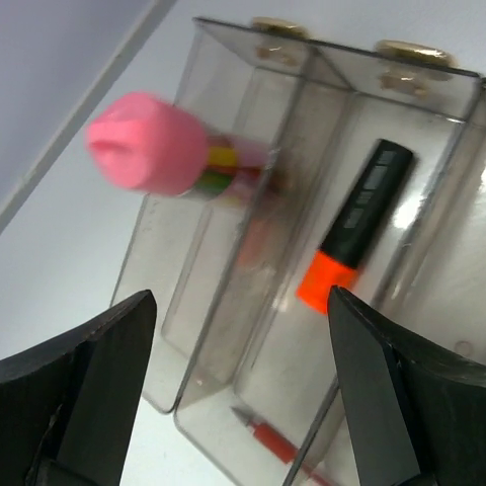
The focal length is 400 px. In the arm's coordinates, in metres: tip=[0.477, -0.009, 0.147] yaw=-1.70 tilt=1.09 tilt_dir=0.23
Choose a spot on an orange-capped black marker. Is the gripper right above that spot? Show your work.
Orange-capped black marker: pixel (344, 248)
Where the gripper would land: (351, 292)
Gap right in the image ≈ 0.005 m
Gap up in the image ≈ 0.025 m
Image right, in the arm's axes = (cos(yaw), sin(yaw)) = (cos(-1.70), sin(-1.70)) = (-0.129, -0.992)
Image up, in the arm's axes = (-sin(yaw), cos(yaw)) = (0.992, -0.129)
Move = gap right · image right + gap up · image up = 0.005 · (-0.129, -0.992) + 0.025 · (0.992, -0.129) = (0.024, -0.008) m
New position = tip + move = (0.477, -0.009) + (0.024, -0.008) = (0.501, -0.017) m
Length of the move = √(0.024² + (-0.008)²) = 0.025 m
Lined up (within 0.02 m)? 0.025 ≥ 0.02, so no
